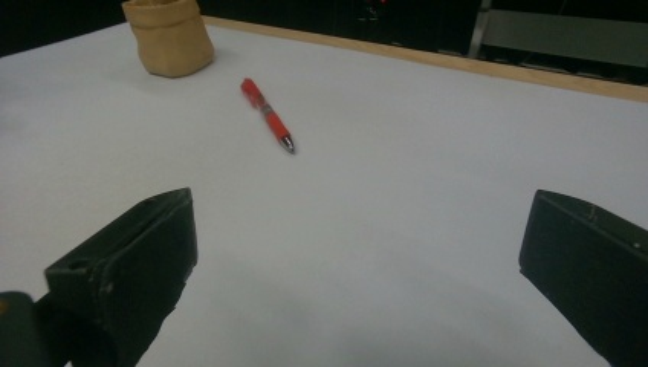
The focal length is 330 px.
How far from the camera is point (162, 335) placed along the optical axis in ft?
0.52

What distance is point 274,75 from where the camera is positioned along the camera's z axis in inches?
15.20

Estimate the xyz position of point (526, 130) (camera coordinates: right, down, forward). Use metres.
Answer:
(0.173, -0.045, 0.282)

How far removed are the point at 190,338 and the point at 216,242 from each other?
58 millimetres

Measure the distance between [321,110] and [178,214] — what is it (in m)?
0.26

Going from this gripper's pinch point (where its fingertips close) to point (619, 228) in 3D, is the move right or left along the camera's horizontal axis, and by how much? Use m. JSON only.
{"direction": "right", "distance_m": 0.051}

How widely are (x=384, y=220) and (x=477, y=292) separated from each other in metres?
0.07

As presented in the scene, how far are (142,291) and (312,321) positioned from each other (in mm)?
112

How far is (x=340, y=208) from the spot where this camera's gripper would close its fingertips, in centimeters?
10.7

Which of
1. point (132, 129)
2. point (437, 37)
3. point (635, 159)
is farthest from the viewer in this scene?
point (437, 37)

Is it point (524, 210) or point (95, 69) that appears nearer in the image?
point (524, 210)

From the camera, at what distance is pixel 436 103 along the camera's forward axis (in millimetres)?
323

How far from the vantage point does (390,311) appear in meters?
0.16

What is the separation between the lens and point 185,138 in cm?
28.9

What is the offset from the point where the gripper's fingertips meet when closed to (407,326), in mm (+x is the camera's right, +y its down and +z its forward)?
(31, 62, 46)

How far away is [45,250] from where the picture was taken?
0.652 ft

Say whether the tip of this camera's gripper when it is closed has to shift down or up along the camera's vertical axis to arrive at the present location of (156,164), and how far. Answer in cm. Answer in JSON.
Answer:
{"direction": "up", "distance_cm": 2.1}

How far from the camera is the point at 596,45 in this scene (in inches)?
51.27

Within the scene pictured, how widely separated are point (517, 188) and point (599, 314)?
0.18m

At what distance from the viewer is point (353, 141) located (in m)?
0.28

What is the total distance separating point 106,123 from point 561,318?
1.242 feet

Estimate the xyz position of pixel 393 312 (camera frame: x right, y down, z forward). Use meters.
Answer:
(0.035, 0.064, 0.163)

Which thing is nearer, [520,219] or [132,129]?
[520,219]

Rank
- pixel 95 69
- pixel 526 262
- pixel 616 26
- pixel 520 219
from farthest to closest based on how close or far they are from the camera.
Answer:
1. pixel 616 26
2. pixel 95 69
3. pixel 520 219
4. pixel 526 262

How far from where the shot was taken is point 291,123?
0.994 ft

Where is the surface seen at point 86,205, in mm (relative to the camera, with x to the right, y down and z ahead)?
(-163, 15, 227)

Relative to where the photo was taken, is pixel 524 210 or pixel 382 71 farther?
pixel 382 71
